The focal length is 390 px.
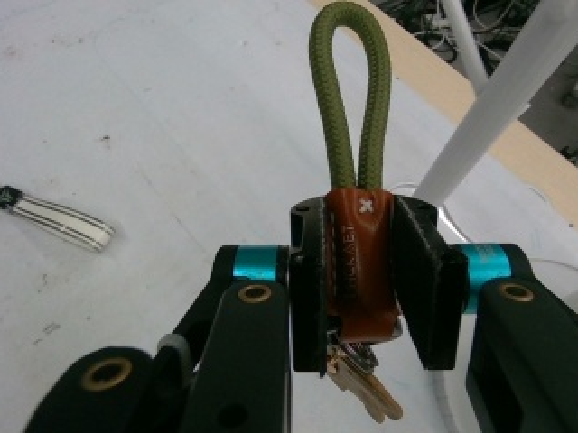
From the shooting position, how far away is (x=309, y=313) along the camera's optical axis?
0.078 metres

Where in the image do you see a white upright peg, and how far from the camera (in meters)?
(504, 92), 0.160 meters

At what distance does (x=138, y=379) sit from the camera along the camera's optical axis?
0.180 ft

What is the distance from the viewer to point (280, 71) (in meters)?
0.363

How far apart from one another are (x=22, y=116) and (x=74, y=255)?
0.434ft

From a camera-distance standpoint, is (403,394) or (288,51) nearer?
(403,394)

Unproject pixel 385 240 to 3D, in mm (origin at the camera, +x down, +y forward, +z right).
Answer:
(6, 98, 25)

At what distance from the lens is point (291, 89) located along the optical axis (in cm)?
35.4

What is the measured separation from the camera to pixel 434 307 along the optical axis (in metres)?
0.074

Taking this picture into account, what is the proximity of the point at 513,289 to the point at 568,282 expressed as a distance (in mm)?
266

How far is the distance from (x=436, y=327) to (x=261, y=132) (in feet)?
0.902

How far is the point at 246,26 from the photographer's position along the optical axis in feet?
1.267

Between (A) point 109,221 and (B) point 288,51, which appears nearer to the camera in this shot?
(A) point 109,221

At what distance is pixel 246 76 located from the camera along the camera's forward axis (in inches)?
14.03

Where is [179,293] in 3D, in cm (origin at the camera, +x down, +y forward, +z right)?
(5.1, 26.5, -7.2)

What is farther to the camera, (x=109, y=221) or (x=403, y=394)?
(x=109, y=221)

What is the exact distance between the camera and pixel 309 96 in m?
0.351

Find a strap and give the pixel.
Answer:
(58, 221)

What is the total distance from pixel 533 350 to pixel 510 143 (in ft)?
1.232
